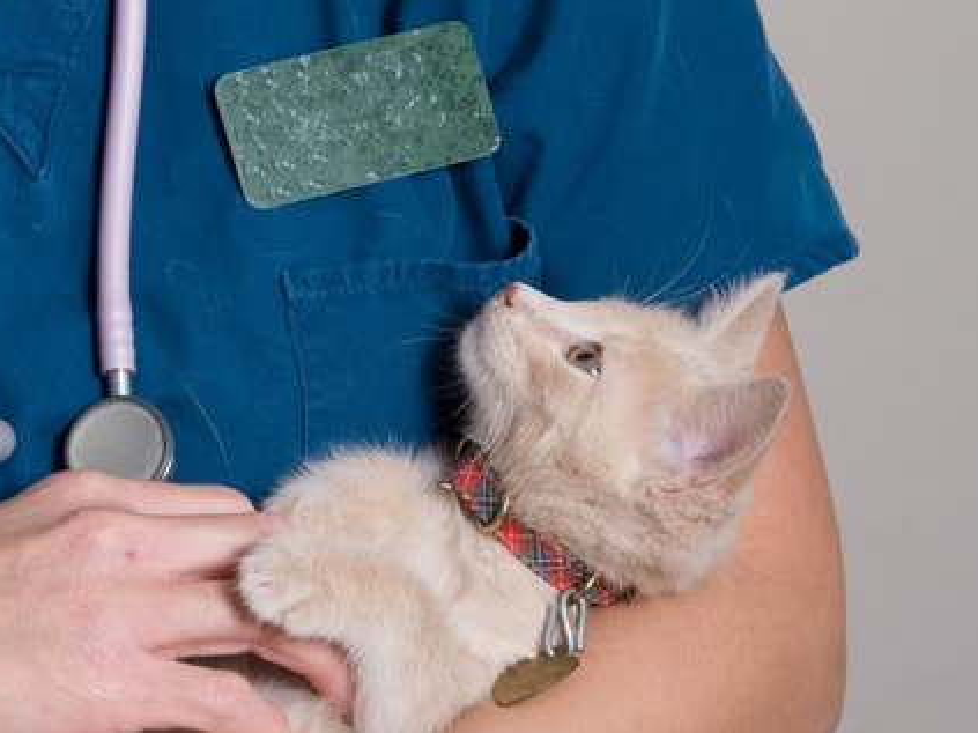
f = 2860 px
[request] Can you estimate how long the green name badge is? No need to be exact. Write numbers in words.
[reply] Seven centimetres
